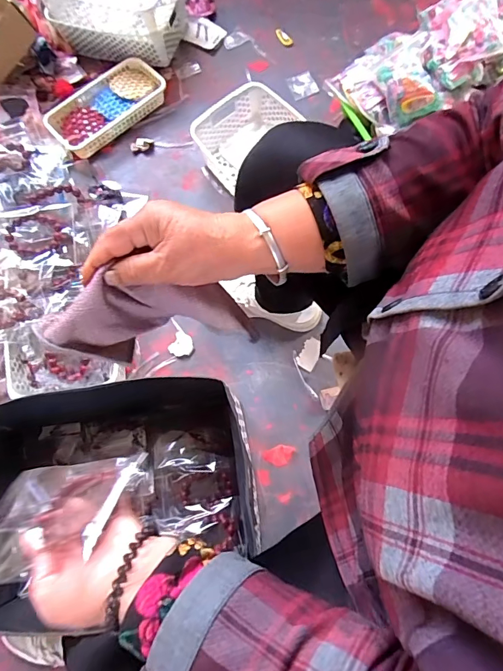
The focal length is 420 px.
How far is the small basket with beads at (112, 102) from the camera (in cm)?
94.9
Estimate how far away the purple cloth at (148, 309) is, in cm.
33.8
